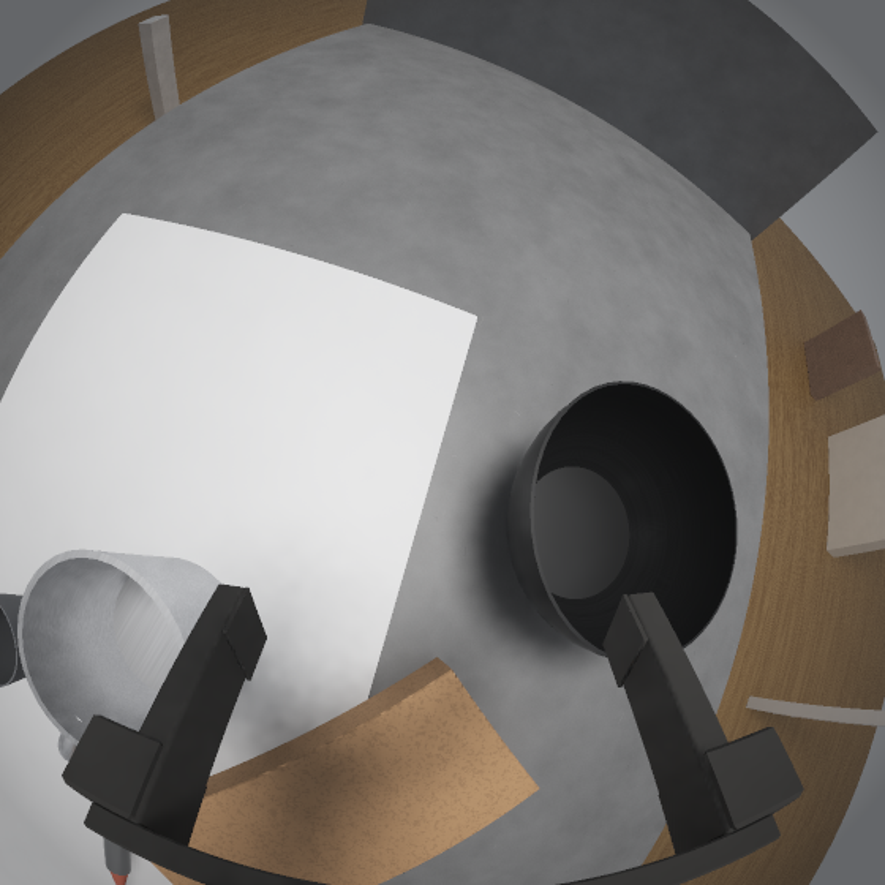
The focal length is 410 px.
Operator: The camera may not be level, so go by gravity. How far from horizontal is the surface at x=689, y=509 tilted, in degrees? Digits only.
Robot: 73
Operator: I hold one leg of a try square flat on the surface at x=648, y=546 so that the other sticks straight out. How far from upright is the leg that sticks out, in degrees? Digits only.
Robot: 55
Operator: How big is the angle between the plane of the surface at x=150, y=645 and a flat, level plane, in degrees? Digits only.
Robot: 0
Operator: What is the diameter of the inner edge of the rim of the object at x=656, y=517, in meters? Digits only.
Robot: 0.140
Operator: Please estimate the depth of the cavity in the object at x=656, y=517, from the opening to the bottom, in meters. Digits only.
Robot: 0.072
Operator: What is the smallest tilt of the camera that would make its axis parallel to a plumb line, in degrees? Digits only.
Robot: 22
